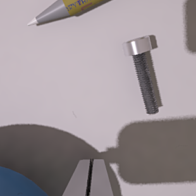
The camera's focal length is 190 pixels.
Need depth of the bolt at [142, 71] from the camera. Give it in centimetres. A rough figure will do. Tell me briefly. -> The distance between the lens and the bolt at [142, 71] is 10 cm.
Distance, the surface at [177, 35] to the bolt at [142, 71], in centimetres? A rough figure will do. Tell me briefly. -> The distance separating the surface at [177, 35] and the bolt at [142, 71] is roughly 3 cm.
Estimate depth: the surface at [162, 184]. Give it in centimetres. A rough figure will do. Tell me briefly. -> The surface at [162, 184] is at a depth of 13 cm.
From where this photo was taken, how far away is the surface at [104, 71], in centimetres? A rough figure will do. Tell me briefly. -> The surface at [104, 71] sits 11 cm from the camera.
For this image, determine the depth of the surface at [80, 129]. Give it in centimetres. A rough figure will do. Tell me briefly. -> The z-distance from the camera to the surface at [80, 129] is 12 cm.
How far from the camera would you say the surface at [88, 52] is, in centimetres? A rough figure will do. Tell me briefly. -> In camera coordinates, the surface at [88, 52] has a depth of 11 cm.
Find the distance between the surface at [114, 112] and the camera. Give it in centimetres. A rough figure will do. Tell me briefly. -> Along the camera's viewing axis, the surface at [114, 112] is 12 cm out.
